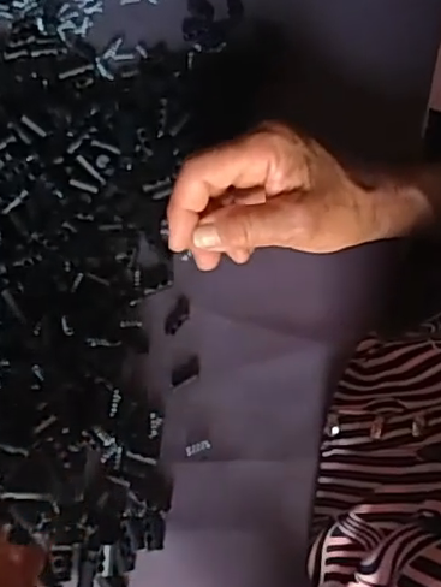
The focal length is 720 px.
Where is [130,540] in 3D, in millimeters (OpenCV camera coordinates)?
(-48, 132, 377)

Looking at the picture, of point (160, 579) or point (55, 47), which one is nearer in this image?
point (160, 579)

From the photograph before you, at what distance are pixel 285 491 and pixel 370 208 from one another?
0.518 feet

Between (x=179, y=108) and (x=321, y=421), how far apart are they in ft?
0.696

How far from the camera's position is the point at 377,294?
1.377ft

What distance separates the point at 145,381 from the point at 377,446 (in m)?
0.134

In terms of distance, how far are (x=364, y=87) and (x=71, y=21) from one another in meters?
0.203

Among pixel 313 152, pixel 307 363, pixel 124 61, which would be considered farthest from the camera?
pixel 124 61

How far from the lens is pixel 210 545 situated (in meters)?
0.381

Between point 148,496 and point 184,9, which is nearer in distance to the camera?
point 148,496

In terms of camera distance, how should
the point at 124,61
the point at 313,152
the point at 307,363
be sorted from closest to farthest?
1. the point at 313,152
2. the point at 307,363
3. the point at 124,61

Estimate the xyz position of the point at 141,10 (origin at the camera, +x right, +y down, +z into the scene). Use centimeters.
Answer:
(-5.5, -19.5, 50.0)

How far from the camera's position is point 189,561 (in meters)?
0.377

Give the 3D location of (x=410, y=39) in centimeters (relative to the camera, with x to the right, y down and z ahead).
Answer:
(12.6, -16.9, 49.5)

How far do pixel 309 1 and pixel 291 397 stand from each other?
27.6 centimetres

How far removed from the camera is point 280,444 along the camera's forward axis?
0.401m

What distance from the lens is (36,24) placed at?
48.9cm

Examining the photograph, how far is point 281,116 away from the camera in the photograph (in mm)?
466

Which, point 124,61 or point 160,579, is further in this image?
point 124,61

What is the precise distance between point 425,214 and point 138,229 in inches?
6.50

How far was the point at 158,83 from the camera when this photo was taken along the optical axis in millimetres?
461

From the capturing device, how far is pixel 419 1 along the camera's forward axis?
0.507 meters

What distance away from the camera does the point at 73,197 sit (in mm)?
431
